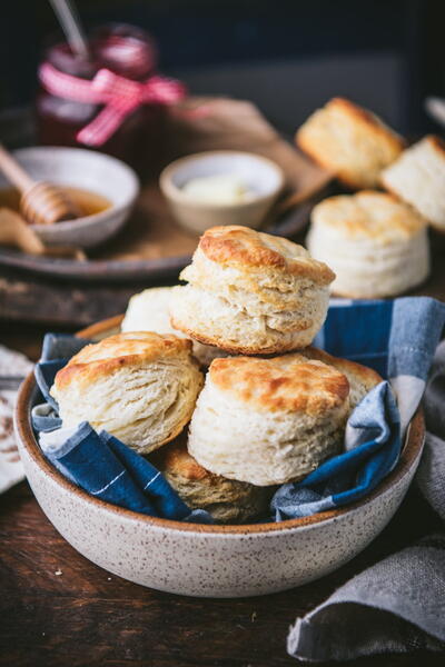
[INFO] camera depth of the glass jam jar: 90.9 cm
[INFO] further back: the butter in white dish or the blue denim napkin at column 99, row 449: the butter in white dish
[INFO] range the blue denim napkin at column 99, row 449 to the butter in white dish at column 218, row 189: 39.4 cm
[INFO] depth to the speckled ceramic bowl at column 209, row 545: 49.5 cm
